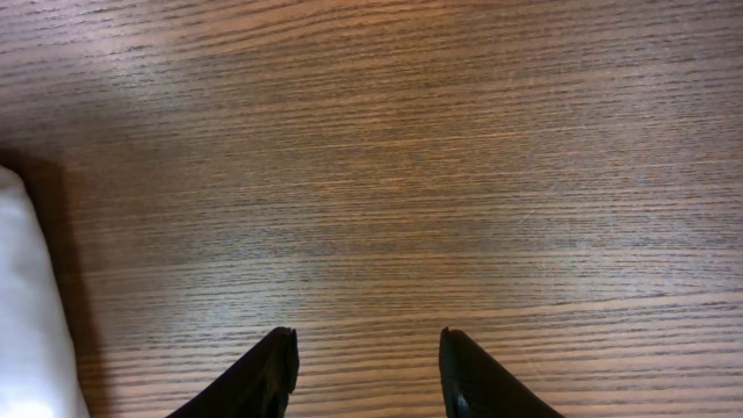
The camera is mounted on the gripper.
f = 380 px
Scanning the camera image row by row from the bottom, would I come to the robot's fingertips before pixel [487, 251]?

Yes.

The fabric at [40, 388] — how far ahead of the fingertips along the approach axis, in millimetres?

51 millimetres.

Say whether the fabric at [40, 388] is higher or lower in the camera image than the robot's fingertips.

Lower.

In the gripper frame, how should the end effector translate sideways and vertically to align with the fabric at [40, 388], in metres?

0.153 metres to the left; 0.078 metres down.

